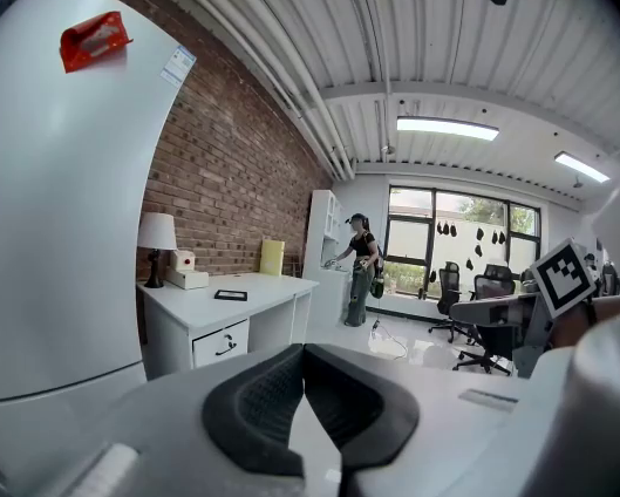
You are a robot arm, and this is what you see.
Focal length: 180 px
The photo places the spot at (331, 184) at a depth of three hundred forty-eight centimetres.
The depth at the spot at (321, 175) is two hundred ninety-five centimetres.
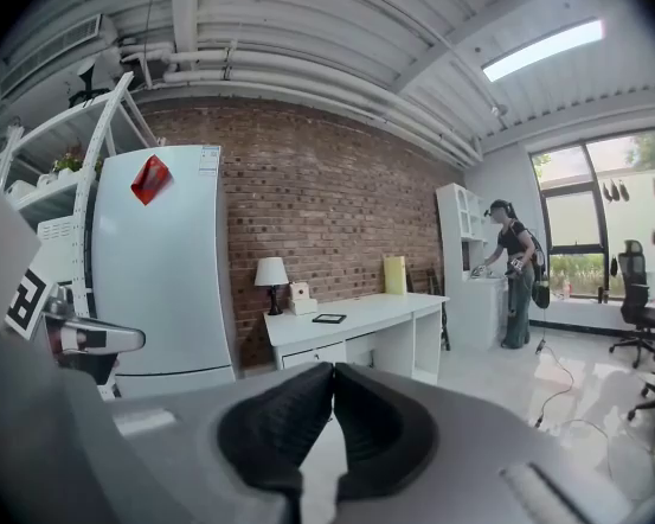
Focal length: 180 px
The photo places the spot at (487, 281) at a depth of one hundred forty-four centimetres.
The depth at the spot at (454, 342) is one hundred seventy-four centimetres.
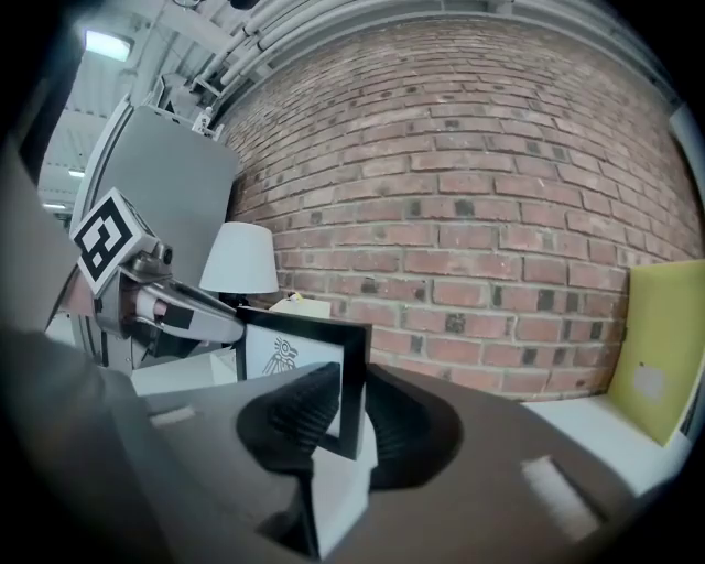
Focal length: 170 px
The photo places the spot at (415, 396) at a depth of six centimetres.
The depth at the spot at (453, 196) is twenty-nine centimetres.
